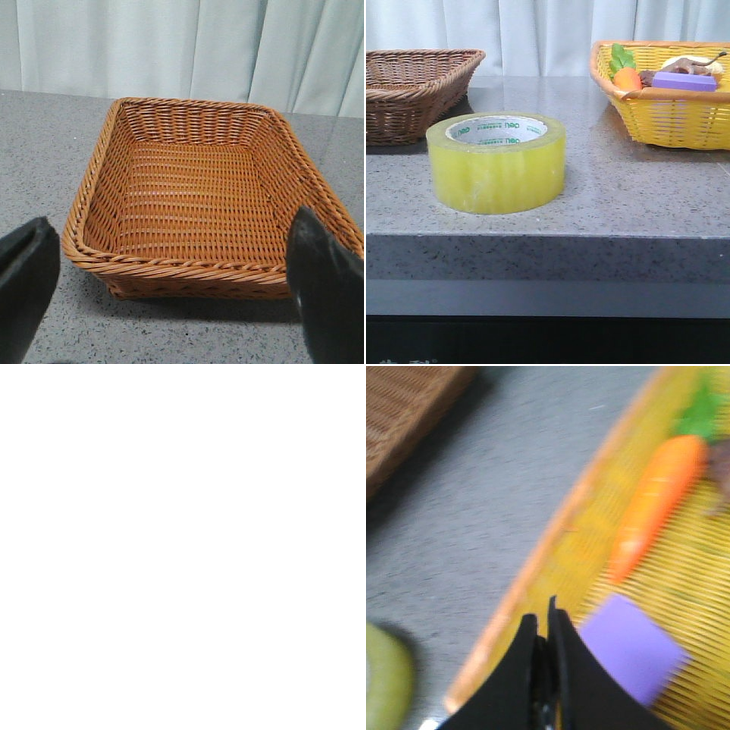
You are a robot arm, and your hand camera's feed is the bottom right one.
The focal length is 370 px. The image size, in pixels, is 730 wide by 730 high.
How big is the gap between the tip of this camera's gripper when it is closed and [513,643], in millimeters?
25

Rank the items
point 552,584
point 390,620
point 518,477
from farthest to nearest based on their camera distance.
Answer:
point 518,477 → point 390,620 → point 552,584

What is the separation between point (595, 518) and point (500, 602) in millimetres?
111

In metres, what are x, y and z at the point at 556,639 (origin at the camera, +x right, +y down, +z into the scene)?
(0.002, 0.023, 0.094)

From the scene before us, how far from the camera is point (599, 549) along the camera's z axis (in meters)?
0.322

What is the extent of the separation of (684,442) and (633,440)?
0.140 feet

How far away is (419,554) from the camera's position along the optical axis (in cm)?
35.3

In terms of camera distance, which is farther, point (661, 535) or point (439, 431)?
point (439, 431)

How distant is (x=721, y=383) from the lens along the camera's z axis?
36.4cm

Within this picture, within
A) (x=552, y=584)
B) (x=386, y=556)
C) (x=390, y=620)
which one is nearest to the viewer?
(x=552, y=584)

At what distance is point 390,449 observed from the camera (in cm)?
32.9

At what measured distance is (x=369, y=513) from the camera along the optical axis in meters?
0.375

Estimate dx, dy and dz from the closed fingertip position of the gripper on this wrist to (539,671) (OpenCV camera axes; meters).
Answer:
(-0.002, -0.002, -0.035)

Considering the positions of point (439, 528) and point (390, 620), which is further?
point (439, 528)

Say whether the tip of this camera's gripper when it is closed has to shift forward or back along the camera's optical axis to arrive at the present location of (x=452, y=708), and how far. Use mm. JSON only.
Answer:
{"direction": "forward", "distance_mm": 113}

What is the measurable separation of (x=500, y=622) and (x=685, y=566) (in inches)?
6.66

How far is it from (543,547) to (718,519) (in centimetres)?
16.9

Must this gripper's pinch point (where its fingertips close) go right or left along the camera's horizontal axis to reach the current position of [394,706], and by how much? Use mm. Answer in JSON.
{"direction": "left", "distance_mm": 113}

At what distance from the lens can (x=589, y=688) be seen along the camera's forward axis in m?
0.074

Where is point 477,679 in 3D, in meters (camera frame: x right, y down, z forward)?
(-0.045, 0.084, 0.241)

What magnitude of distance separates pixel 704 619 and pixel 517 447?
0.249 metres

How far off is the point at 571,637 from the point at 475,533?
0.277 metres

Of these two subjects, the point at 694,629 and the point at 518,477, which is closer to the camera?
the point at 694,629

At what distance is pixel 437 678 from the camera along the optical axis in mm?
307

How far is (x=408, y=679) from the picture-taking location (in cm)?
29.6

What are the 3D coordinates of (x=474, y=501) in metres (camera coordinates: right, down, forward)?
(-0.074, -0.046, 0.375)

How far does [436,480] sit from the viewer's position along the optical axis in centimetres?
39.0
